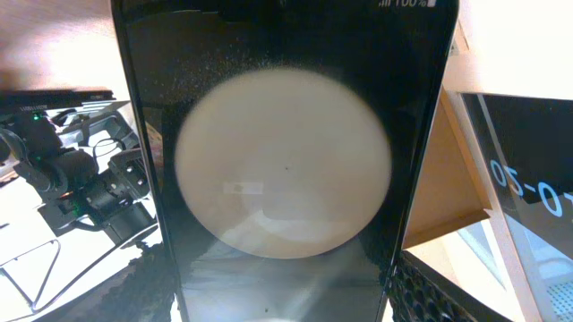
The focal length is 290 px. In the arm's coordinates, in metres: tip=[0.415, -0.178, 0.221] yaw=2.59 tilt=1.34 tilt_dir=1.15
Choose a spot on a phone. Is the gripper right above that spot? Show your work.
Phone: at (286, 170)
Going straight down, the gripper lands at: (284, 264)
Offset right in the image ≈ 0.018 m
Offset up in the image ≈ 0.013 m
Image right, in the arm's axes = (cos(yaw), sin(yaw)) = (cos(2.59), sin(2.59)) = (-0.852, 0.524)
Image up, in the arm's axes = (-sin(yaw), cos(yaw)) = (-0.524, -0.852)
Move = offset right × image right + offset up × image up = 0.018 × (-0.852, 0.524) + 0.013 × (-0.524, -0.852) = (-0.022, -0.002) m
New position = tip + move = (0.415, -0.178) + (-0.022, -0.002) = (0.393, -0.180) m
Length of the move = √((-0.022)² + (-0.002)²) = 0.022 m
Lined up (within 0.02 m)? 0.022 ≥ 0.02, so no
